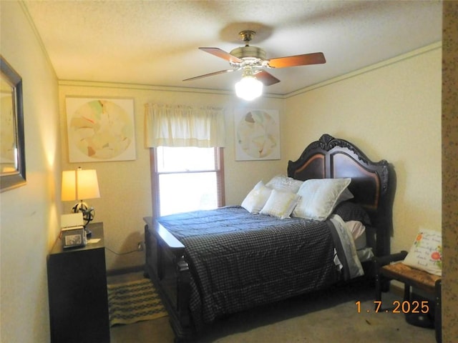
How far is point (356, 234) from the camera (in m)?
2.932
